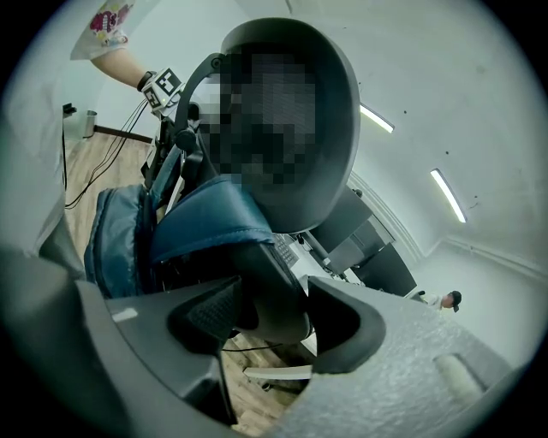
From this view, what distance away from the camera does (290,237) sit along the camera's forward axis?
762mm

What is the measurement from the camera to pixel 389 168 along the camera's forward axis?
2.236m

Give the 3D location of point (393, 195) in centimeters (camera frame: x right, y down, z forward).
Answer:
(272.6, -47.0, 233.2)

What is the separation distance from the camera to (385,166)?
2.264 meters

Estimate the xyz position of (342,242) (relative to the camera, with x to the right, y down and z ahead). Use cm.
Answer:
(32.4, 12.8, 57.4)

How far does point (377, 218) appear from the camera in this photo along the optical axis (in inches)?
106.31

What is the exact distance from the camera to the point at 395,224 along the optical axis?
2419 mm

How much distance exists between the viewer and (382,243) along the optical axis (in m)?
0.847

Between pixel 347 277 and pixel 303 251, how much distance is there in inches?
16.35

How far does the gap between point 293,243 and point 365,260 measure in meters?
0.664

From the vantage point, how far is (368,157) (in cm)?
244.3

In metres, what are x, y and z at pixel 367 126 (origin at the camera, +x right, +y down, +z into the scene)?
(2.010, -1.941, 2.095)

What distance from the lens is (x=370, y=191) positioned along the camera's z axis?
2.601 meters

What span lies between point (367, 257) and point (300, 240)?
614 millimetres

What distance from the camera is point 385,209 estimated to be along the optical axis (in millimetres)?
2465
